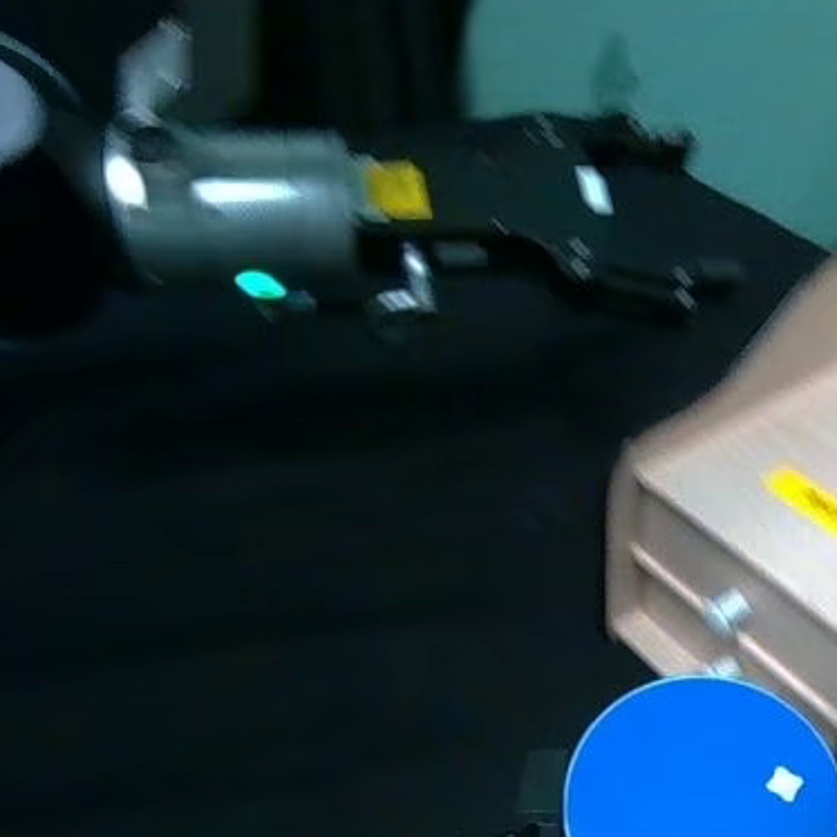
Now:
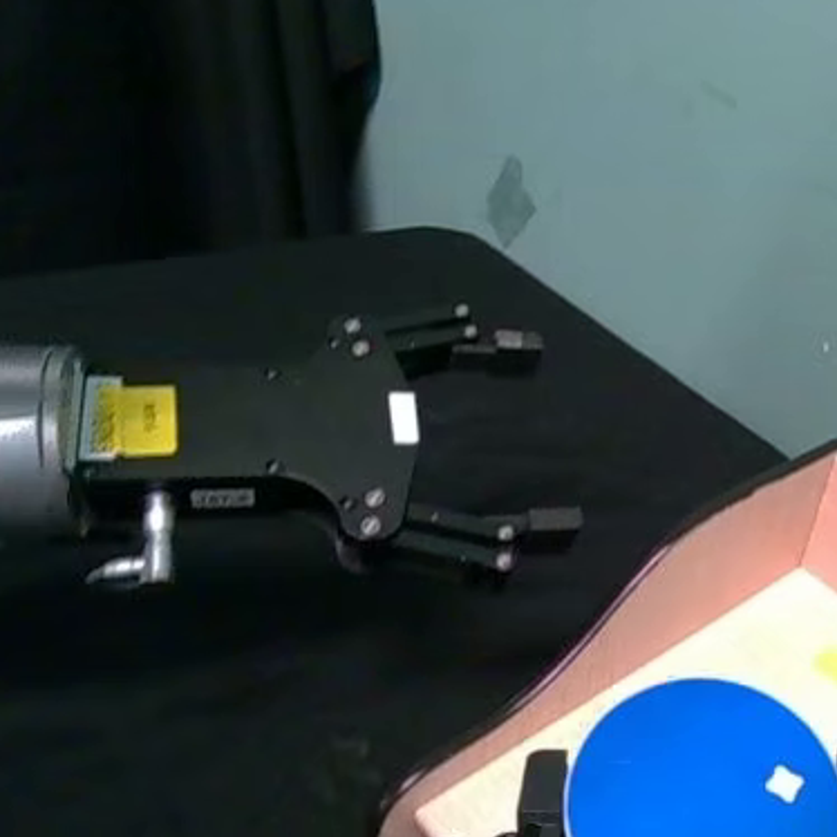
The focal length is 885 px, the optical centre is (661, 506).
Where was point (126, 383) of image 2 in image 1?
[380, 162]
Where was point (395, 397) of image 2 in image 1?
[585, 174]
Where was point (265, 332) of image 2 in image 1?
hidden
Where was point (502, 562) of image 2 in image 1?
[684, 299]
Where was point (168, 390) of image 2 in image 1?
[414, 169]
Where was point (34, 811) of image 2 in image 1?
[307, 537]
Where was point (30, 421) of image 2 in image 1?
[324, 182]
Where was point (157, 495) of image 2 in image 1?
[413, 248]
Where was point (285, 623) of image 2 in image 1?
[473, 411]
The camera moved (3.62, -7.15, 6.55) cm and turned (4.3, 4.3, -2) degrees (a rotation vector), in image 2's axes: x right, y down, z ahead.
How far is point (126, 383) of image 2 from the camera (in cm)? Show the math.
Match in image 1: (380, 162)
Lens distortion: small
With the camera's turn undone = (380, 162) rotated by (-4.3, -4.3, 2) degrees = (325, 218)
Parallax in x = 325 - 126 = 199 px
Pixels from centre = 325 - 661 = -336 px
Depth = (focal length · move right - pixels from centre · move ahead) / parallax = (885 · 3.62 - (-336) · 6.55) / 199 = (3203.7 - (-2200.8)) / 199 = 5404.5 / 199 = 27.2 cm
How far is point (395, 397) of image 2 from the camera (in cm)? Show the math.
Match in image 1: (585, 174)
Lens distortion: small
With the camera's turn undone = (585, 174) rotated by (-4.3, -4.3, 2) degrees = (531, 242)
Parallax in y = 242 - 397 = -155 px
Pixels from centre = 242 - 506 = -264 px
Depth = (focal length · move down - pixels from centre · move ahead) / parallax = (885 · (-7.15) - (-264) · 6.55) / (-155) = (-6327.75 - (-1729.2)) / (-155) = -4598.55 / (-155) = 29.7 cm
